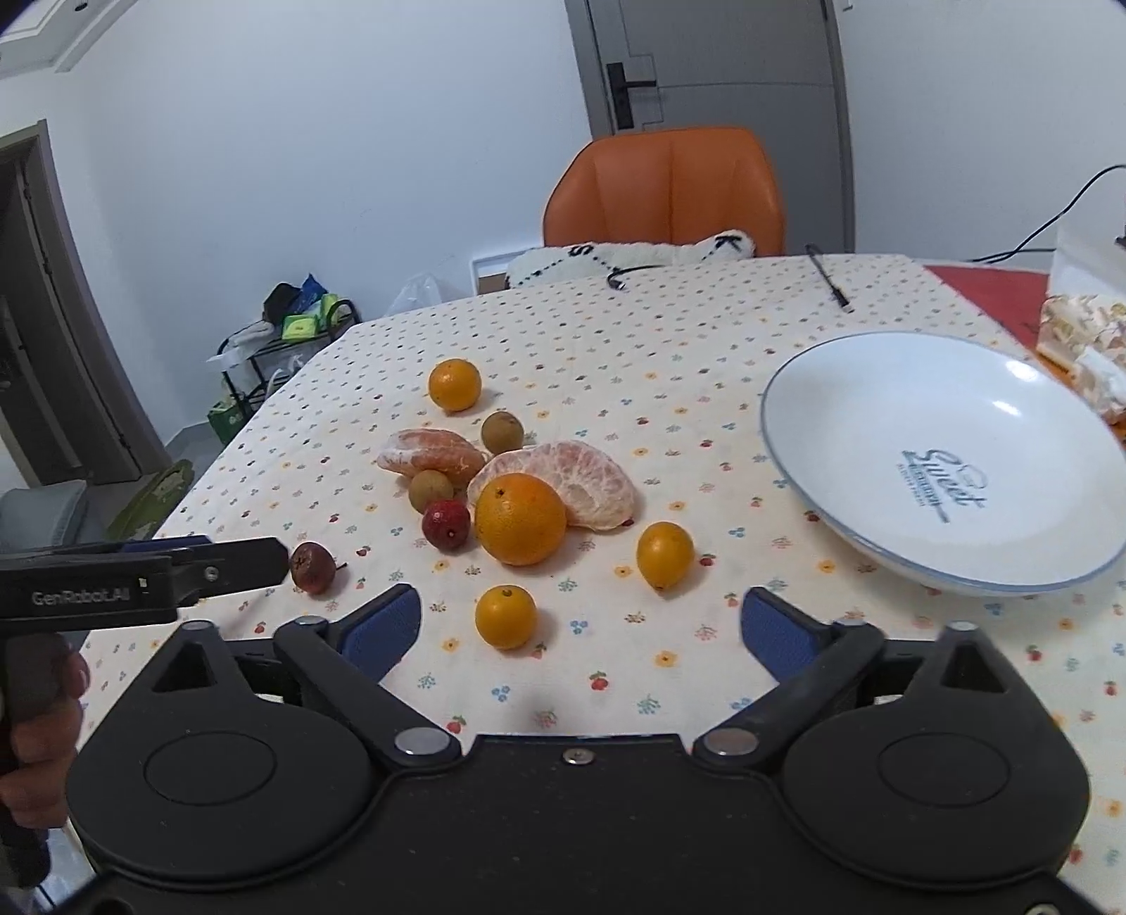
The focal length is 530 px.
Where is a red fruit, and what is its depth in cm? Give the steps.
Pixel: (445, 525)
Opposite edges: (446, 498), (446, 552)
Size in pixels = 552 − 498 = 54 px
Real size ≈ 2.6 cm
Distance from the camera = focal length × real size / size in pixels = 530 × 2.6 / 54 = 25.5 cm
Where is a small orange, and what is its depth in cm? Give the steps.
Pixel: (505, 616)
Opposite edges: (474, 618), (538, 618)
Size in pixels = 538 − 474 = 64 px
Real size ≈ 2.5 cm
Distance from the camera = focal length × real size / size in pixels = 530 × 2.5 / 64 = 20.7 cm
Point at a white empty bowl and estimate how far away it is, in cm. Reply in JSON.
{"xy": [937, 458], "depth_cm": 23.1}
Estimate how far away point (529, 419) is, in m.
0.341
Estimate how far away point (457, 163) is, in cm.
153.4
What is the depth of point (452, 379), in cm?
35.4
